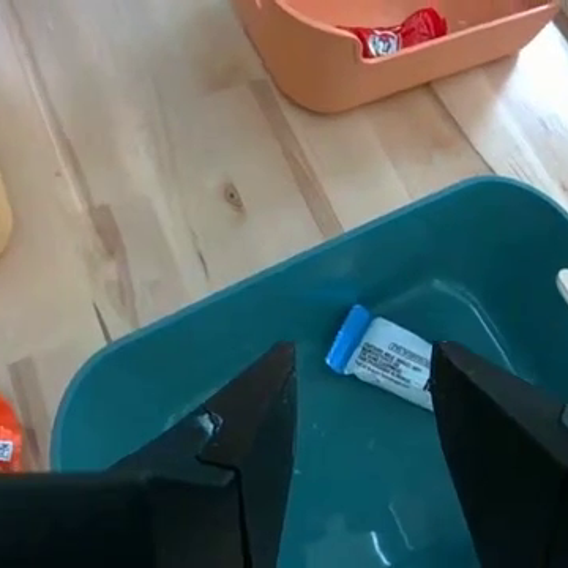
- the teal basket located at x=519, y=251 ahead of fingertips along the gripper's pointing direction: 11.9cm
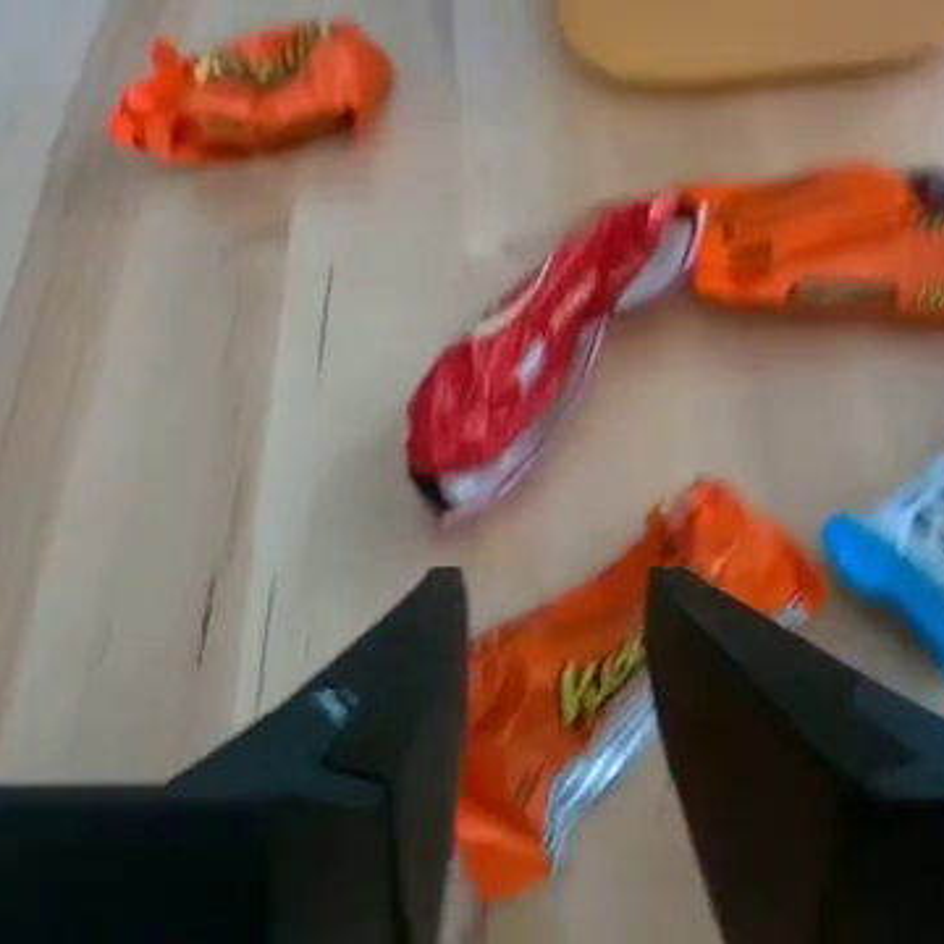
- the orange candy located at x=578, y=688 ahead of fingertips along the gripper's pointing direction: 1.9cm
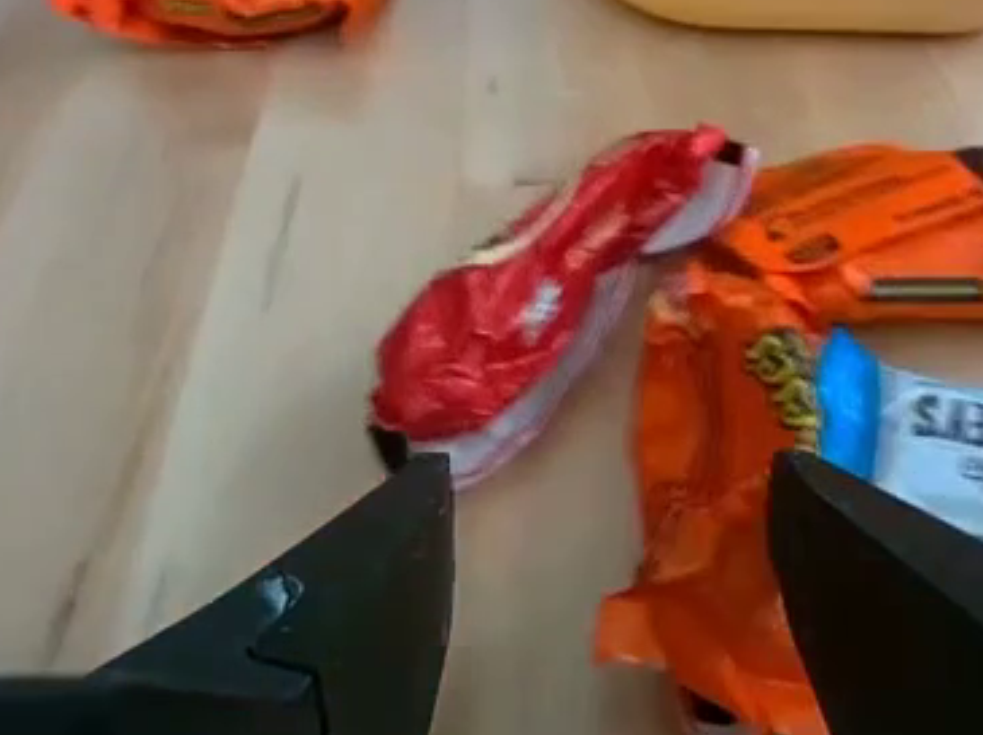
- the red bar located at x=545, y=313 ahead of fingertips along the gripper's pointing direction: 3.6cm
